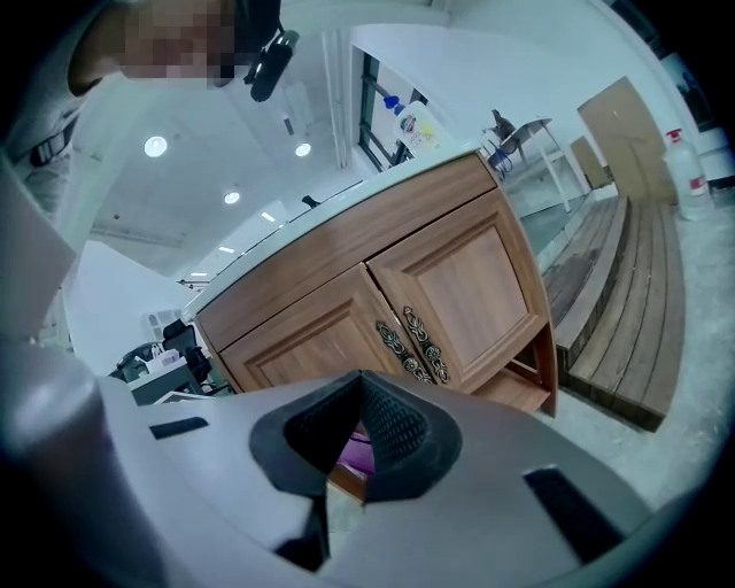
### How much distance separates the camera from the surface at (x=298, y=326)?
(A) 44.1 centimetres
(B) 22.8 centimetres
B

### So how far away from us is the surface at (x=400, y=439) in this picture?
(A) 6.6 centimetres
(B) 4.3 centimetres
A

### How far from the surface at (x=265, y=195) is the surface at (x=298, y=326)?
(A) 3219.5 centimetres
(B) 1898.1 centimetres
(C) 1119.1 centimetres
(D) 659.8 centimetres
D

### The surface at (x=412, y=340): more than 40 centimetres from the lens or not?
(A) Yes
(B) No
B

